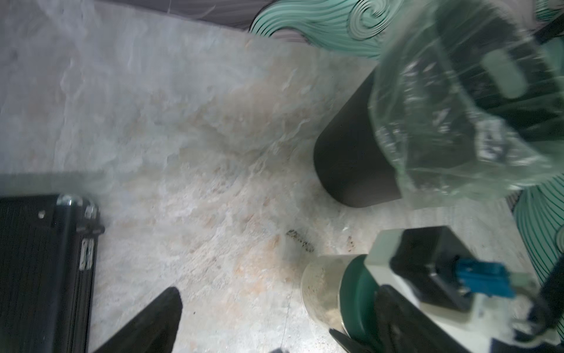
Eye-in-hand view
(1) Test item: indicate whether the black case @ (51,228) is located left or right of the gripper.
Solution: left
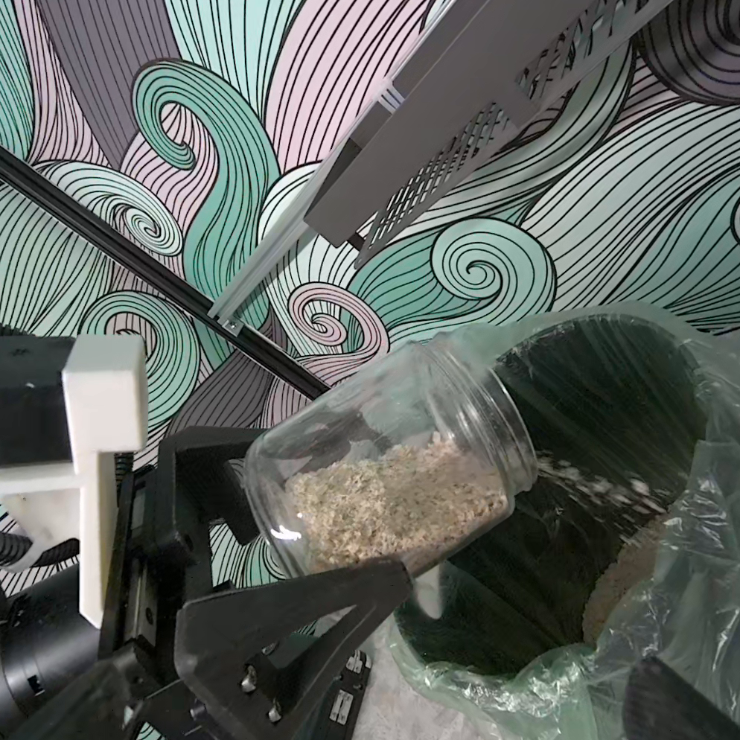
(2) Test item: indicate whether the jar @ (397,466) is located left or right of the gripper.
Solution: right
